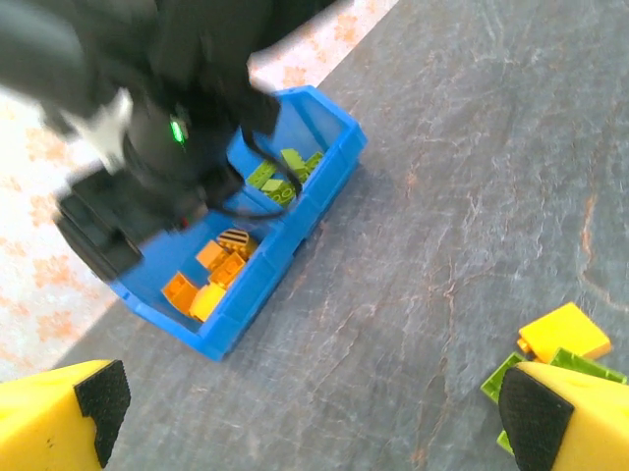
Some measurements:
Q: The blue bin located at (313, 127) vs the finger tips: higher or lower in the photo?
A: Higher.
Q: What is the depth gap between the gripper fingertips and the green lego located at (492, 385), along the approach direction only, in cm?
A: Roughly 10.9 centimeters.
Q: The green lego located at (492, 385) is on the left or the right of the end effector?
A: Right.
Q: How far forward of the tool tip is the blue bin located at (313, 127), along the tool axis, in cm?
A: Roughly 43.2 centimeters.
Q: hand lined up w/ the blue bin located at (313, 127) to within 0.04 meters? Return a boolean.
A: True
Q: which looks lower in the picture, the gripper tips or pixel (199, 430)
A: Pixel (199, 430).
